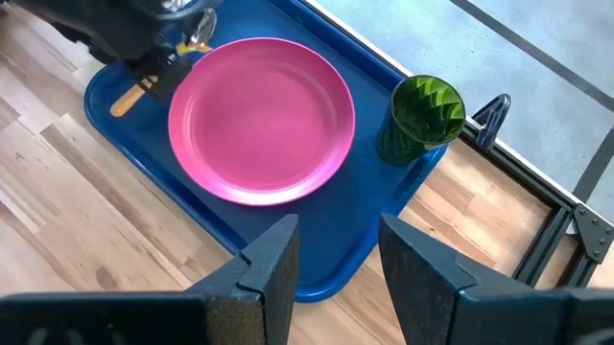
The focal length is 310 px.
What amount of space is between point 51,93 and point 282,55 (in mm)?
345

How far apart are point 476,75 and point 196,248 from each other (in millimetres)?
1625

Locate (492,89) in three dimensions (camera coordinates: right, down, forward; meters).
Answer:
(0.895, -0.420, 1.544)

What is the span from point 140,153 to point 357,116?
0.315 m

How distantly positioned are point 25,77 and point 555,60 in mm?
2121

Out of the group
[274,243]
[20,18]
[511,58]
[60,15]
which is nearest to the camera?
[274,243]

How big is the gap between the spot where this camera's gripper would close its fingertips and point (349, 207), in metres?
0.333

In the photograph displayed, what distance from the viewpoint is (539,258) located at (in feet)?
1.379

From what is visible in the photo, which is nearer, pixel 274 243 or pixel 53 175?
pixel 274 243

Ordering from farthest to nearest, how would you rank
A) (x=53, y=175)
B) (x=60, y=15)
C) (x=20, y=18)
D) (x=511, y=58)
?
(x=511, y=58), (x=20, y=18), (x=53, y=175), (x=60, y=15)

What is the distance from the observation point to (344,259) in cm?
41.4

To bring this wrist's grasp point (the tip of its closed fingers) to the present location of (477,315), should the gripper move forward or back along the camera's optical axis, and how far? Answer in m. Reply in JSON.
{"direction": "back", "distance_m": 0.055}

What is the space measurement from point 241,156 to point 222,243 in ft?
0.398

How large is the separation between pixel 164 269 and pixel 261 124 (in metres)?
0.233

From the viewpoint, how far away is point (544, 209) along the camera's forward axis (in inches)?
18.10

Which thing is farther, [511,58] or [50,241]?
[511,58]

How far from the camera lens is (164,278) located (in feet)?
1.288

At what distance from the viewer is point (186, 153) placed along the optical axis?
40.3cm

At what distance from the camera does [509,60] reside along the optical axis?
1.605m

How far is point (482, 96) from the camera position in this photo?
60.12 inches

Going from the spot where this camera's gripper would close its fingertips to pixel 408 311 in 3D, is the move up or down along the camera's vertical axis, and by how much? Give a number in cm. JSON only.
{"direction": "down", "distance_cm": 1.8}

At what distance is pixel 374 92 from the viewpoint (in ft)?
1.614

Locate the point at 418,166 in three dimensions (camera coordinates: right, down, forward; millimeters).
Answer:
(152, -11, 448)

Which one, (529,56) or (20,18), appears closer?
(20,18)

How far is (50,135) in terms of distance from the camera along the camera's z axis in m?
0.435

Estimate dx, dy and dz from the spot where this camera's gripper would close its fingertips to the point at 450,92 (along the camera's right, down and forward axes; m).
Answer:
(0.153, -0.115, 0.262)

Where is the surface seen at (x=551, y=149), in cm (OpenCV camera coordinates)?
(113.3, -11.2, 146.9)
